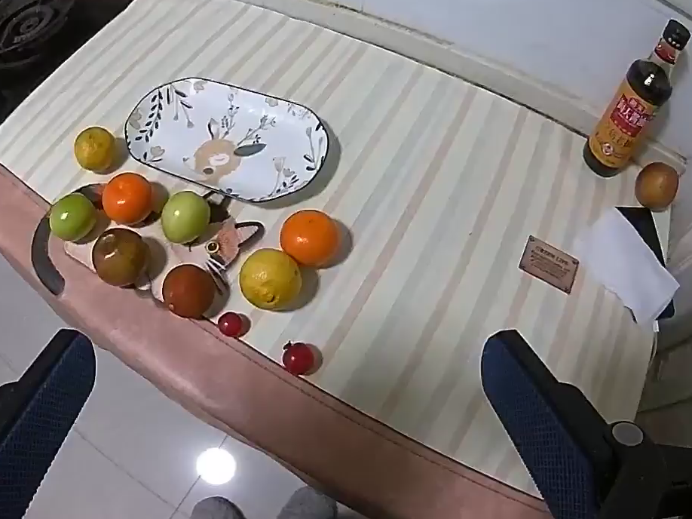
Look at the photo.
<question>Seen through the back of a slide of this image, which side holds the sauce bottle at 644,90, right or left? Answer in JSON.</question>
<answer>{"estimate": "left"}</answer>
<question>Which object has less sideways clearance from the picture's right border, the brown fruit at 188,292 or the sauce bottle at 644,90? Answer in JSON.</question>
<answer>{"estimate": "the sauce bottle"}</answer>
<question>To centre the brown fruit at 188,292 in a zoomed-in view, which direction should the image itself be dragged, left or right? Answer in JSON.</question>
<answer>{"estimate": "right"}</answer>
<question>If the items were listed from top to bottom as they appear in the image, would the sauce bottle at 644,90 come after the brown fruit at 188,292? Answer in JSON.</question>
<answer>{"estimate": "no"}</answer>
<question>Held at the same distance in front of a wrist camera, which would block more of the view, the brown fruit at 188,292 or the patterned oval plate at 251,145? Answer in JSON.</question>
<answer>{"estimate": "the patterned oval plate"}</answer>
